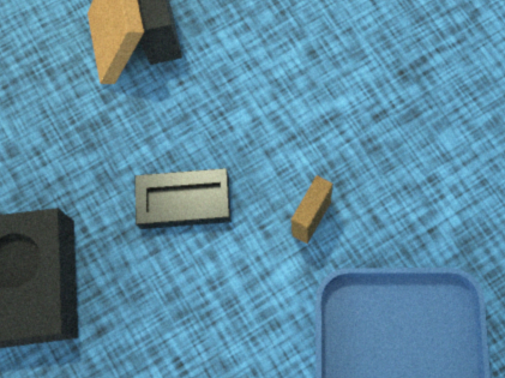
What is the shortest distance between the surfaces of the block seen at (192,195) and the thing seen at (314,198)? 62 mm
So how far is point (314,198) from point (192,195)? 134 mm
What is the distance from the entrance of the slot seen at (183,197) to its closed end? 9 mm
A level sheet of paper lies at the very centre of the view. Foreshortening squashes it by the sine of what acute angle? 73°
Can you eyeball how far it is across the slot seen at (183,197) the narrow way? 25 mm
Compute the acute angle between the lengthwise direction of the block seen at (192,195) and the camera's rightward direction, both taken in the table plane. 3°
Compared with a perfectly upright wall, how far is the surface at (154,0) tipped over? 90°
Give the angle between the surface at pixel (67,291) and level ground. 90°
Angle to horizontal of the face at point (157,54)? 90°
